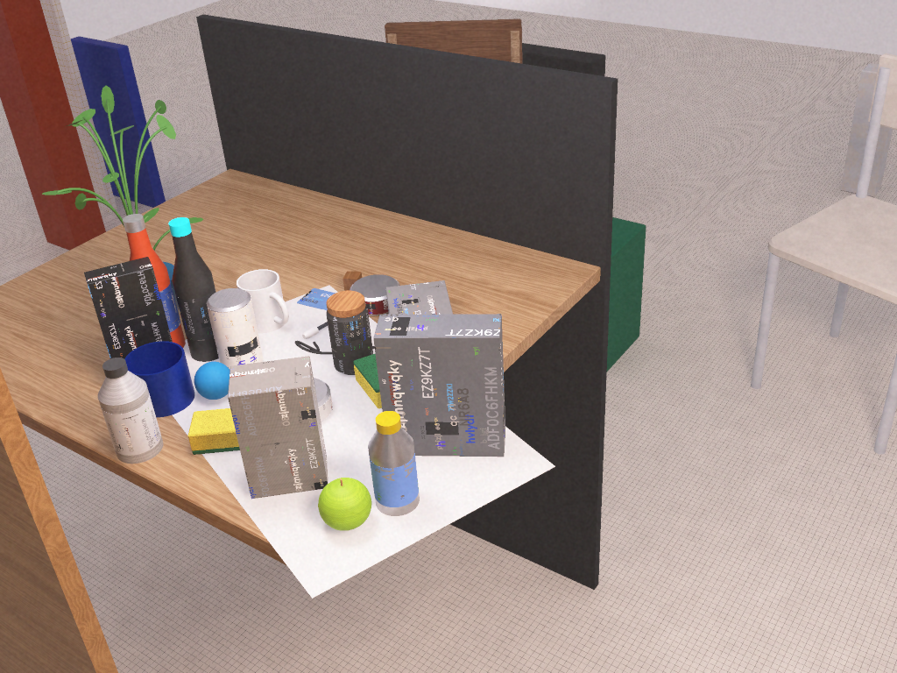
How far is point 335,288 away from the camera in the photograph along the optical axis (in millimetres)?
1693

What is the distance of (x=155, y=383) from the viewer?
1378mm

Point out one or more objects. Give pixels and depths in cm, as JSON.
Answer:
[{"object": "jar", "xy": [348, 329], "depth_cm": 141.8}, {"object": "can", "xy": [234, 327], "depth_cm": 143.7}]

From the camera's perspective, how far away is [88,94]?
3.833 metres

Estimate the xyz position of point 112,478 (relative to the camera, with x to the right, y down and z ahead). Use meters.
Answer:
(-0.892, 0.378, 2.562)

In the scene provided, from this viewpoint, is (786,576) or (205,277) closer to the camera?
(205,277)

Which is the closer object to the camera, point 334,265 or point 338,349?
point 338,349

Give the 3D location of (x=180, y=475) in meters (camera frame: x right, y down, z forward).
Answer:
(-0.361, 0.187, 1.302)

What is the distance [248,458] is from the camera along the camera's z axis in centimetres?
121.6

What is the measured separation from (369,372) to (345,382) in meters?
0.062

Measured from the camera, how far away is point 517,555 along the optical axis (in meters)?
2.250

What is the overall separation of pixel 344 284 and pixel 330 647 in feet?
2.792

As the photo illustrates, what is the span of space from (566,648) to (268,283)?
1.011m

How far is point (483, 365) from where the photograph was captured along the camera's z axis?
1212 millimetres

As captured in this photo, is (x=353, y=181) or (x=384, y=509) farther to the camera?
(x=353, y=181)

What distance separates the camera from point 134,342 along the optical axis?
1.453 m

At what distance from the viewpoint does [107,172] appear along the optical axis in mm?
4026

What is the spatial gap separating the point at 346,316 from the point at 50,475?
5.084ft
